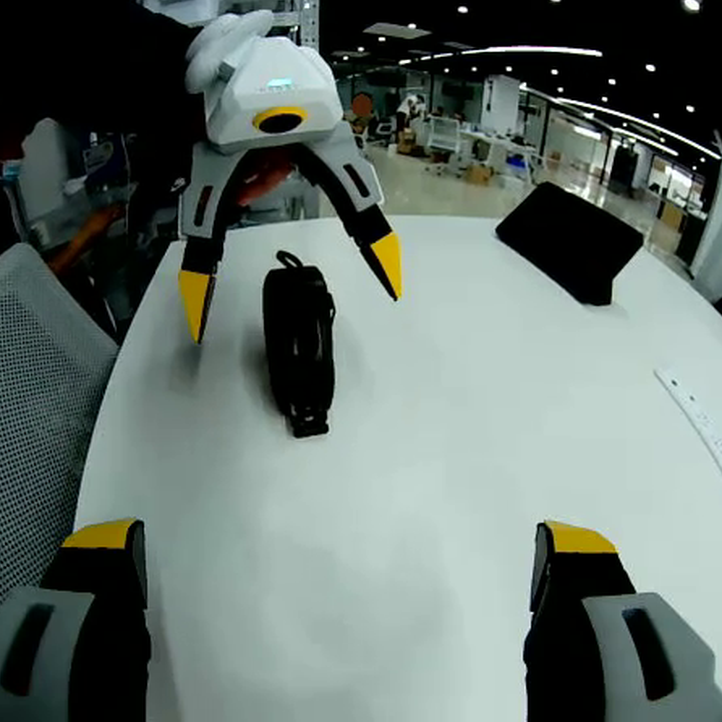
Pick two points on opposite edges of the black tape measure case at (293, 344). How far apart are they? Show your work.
True span ≈ 4.6 cm
Opposite edges: (266, 344), (331, 344)
Span in the image = 331 - 266 = 65 px
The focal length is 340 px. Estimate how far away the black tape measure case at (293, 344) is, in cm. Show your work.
Depth = focal length * true span / span in the image = 340 * 4.6 / 65 = 24.1 cm
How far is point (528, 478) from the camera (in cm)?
19.8
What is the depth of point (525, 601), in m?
0.136
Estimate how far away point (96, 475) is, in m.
0.195
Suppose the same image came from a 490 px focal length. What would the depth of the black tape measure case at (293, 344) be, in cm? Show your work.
Depth = focal length * true span / span in the image = 490 * 4.6 / 65 = 34.7 cm
